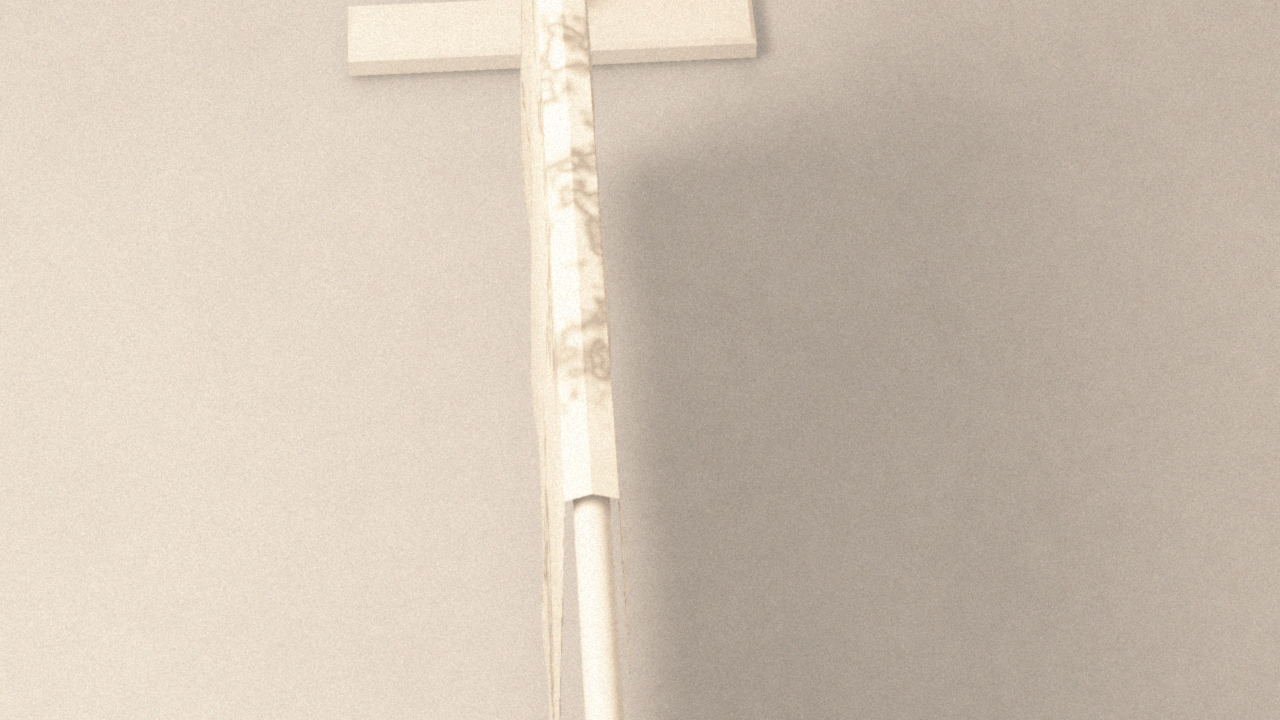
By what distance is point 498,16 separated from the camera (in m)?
1.029

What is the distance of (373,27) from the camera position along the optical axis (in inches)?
40.36

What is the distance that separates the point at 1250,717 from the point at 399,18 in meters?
0.424

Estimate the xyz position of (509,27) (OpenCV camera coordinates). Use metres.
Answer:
(-0.051, -0.131, 1.025)

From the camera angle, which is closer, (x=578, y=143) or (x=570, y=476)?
(x=570, y=476)

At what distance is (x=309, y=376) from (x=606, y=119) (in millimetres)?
163

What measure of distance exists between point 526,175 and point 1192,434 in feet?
0.828

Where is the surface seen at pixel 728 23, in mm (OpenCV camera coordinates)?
(35, -132, 1026)

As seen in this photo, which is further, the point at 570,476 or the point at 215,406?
the point at 215,406

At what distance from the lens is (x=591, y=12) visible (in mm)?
1030

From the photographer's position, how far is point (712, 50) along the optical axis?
1024 millimetres

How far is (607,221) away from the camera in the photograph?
0.981 metres

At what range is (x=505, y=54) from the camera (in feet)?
3.343

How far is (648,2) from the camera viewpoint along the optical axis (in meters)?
1.033

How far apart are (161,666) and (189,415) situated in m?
0.102

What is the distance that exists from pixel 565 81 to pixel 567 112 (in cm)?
1.1

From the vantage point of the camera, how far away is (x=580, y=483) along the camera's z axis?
60.6cm

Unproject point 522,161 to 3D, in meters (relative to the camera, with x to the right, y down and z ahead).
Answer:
(-0.041, -0.069, 0.906)

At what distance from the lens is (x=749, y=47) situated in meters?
1.024

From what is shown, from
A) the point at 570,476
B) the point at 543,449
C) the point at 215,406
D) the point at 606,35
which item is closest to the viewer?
the point at 570,476

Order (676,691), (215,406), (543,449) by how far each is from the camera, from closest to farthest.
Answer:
(543,449) → (676,691) → (215,406)

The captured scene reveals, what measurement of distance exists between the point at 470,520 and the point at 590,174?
262 millimetres
